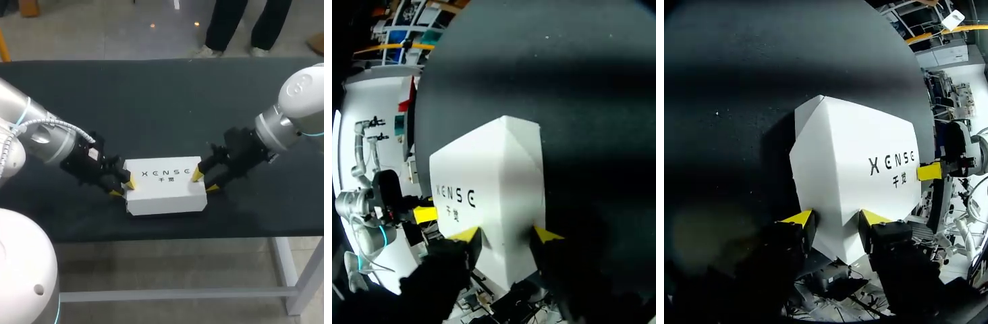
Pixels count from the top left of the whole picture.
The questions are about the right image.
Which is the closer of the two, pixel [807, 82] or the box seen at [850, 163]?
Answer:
box seen at [850, 163]
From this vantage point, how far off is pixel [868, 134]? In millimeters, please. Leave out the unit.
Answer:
122
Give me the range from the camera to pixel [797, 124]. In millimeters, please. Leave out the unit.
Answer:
120
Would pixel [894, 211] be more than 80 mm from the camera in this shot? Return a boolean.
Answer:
True
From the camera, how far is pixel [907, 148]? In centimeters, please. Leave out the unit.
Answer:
17.4
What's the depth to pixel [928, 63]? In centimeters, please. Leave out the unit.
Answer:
256.0
